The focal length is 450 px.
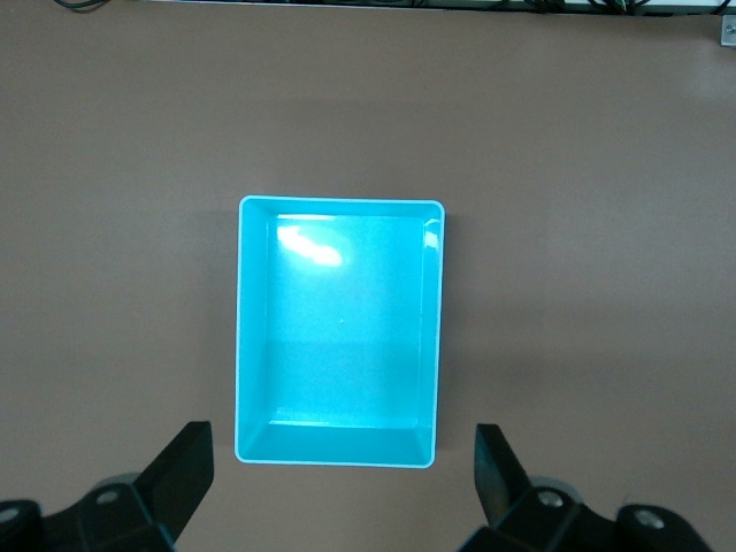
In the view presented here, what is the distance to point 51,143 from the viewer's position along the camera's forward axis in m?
0.62

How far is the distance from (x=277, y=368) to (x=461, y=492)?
32.0 cm

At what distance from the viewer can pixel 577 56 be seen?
0.62 metres

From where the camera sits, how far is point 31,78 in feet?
2.02

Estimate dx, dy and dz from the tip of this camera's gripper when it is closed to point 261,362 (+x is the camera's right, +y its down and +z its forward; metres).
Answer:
(-0.141, 0.050, 0.447)

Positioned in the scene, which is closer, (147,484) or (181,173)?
(147,484)

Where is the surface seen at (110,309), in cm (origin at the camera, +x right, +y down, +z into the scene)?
(-37.0, 4.1, 62.8)

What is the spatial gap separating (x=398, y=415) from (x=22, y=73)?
711 mm

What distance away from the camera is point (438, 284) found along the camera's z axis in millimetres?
533

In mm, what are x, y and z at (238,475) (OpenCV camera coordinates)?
(-192, 280, 638)

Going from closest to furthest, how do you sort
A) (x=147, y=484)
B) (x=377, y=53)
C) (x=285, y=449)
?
(x=147, y=484)
(x=285, y=449)
(x=377, y=53)

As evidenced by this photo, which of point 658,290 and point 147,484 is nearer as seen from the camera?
point 147,484

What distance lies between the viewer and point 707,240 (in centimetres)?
62.6

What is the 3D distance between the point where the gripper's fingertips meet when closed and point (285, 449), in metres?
0.44

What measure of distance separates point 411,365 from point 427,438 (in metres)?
0.11

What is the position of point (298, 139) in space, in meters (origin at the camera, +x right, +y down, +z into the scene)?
(-0.102, -0.197, 0.621)

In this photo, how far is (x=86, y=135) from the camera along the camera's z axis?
619mm

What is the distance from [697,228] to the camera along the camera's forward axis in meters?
0.62

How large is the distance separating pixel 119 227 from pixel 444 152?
46.9 centimetres

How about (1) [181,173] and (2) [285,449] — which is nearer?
(2) [285,449]

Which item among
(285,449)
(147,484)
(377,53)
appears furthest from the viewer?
(377,53)

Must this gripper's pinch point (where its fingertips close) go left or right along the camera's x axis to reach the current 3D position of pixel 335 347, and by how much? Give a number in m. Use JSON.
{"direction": "left", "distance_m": 0.041}

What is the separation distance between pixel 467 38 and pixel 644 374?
537mm

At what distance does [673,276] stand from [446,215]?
33.4 centimetres

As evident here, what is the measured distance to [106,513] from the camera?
99 millimetres

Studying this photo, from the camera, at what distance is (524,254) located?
627 millimetres

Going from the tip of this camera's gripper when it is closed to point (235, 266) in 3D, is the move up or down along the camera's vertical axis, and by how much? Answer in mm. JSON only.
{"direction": "up", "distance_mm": 83}
